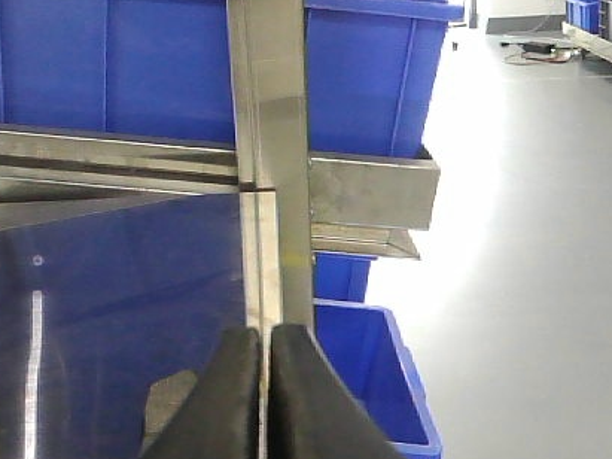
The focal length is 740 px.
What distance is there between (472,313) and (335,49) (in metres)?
1.52

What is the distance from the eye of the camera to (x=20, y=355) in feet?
1.41

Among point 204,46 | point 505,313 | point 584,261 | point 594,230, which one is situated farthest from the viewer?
point 594,230

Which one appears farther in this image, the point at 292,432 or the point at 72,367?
the point at 72,367

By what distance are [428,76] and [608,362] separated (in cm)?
142.0

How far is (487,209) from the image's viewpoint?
2737 millimetres

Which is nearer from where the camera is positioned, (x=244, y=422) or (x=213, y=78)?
(x=244, y=422)

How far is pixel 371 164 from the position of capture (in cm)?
74.0

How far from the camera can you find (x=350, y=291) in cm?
154.7

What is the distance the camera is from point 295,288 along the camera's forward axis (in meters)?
0.70

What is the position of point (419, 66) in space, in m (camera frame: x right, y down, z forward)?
(0.113, -0.163, 0.737)

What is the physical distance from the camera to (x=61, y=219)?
61.8cm

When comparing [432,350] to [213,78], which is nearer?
[213,78]

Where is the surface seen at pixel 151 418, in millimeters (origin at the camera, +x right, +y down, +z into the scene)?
(-75, 92, 362)

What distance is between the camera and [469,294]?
2.22 metres

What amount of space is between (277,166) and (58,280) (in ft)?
0.75

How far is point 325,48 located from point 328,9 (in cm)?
3.9

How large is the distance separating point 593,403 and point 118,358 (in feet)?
5.21

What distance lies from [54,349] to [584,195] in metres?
2.67

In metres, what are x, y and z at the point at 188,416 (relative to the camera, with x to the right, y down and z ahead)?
(-0.014, 0.023, 0.091)

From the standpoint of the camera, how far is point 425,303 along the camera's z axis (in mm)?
2169

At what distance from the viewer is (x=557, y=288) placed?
2.23 m

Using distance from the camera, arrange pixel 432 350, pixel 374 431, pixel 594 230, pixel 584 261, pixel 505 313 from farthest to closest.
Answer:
pixel 594 230
pixel 584 261
pixel 505 313
pixel 432 350
pixel 374 431
